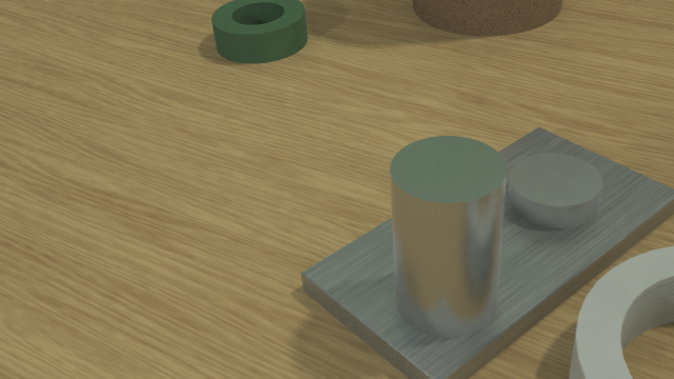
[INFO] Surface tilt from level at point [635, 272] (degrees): 0 deg
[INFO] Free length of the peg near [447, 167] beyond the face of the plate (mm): 58 millimeters
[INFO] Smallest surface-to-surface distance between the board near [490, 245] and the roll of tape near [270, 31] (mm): 162 millimeters
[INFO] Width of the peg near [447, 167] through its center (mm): 36 millimeters
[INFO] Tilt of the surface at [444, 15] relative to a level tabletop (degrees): 86 deg
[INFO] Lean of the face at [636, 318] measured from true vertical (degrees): 0 deg
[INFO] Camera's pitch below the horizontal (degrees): 37 deg
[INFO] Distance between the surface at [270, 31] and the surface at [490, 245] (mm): 245 millimeters
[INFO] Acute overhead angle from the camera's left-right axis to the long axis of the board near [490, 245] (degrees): 40 deg
